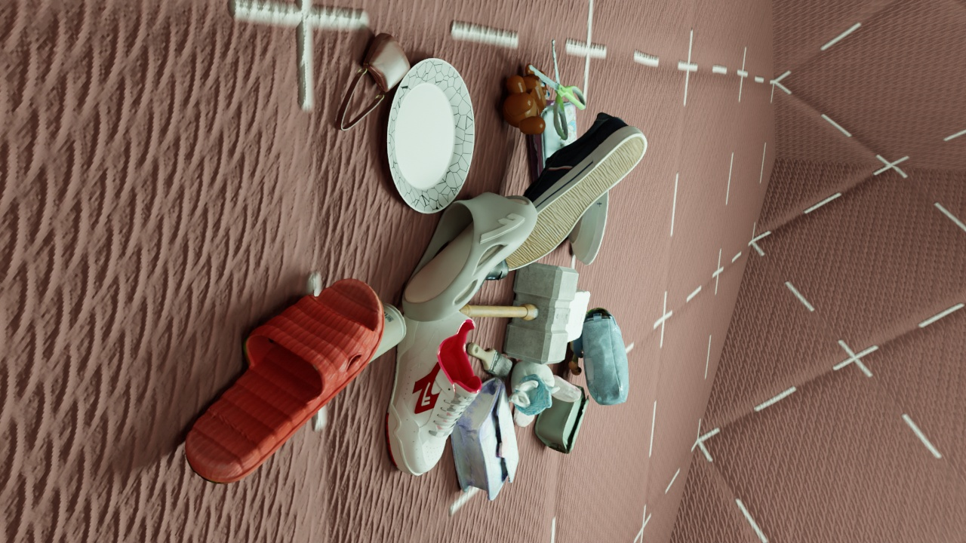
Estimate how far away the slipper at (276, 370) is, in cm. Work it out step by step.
Opposite edges: (187, 462), (373, 289)
Real size parallel to the image plane ≈ 24.3 cm
Size in pixels = √((373 - 187)² + (462 - 289)²) = 254 px
Focal length ≈ 690 px
Distance from the camera = focal length × real size / size in pixels = 690 × 24.3 / 254 = 66.0 cm
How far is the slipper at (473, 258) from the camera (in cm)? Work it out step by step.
Opposite edges: (519, 195), (406, 318)
Real size parallel to the image plane ≈ 22.0 cm
Size in pixels = √((519 - 406)² + (318 - 195)²) = 167 px
Distance from the camera = focal length × real size / size in pixels = 690 × 22.0 / 167 = 90.9 cm
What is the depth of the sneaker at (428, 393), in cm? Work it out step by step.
Opposite edges: (447, 316), (422, 474)
Real size parallel to the image plane ≈ 21.0 cm
Size in pixels = √((447 - 422)² + (474 - 316)²) = 160 px
Distance from the camera = focal length × real size / size in pixels = 690 × 21.0 / 160 = 90.6 cm
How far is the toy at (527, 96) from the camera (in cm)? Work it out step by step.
Opposite edges: (529, 66), (525, 134)
Real size parallel to the image plane ≈ 10.3 cm
Size in pixels = √((529 - 525)² + (134 - 66)²) = 68 px
Distance from the camera = focal length × real size / size in pixels = 690 × 10.3 / 68 = 104.5 cm
